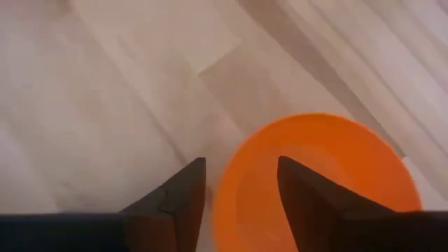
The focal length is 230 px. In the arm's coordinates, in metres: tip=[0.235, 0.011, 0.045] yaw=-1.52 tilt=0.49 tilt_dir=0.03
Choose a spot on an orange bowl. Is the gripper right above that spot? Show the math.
Orange bowl: pixel (325, 150)
Going straight down, the gripper lands at: (235, 164)
Gap right in the picture ≈ 0.070 m
Gap up in the picture ≈ 0.011 m
Picture right, in the arm's axes = (cos(yaw), sin(yaw)) = (cos(-1.52), sin(-1.52)) = (0.051, -0.999)
Picture up, in the arm's axes = (-sin(yaw), cos(yaw)) = (0.999, 0.051)
Move = gap right × picture right + gap up × picture up = 0.070 × (0.051, -0.999) + 0.011 × (0.999, 0.051) = (0.015, -0.069) m
Target = tip + move = (0.235, 0.011) + (0.015, -0.069) = (0.250, -0.058) m
Distance to move = √(0.015² + (-0.069)²) = 0.071 m
Lined up (within 0.02 m)? 0.071 ≥ 0.02, so no
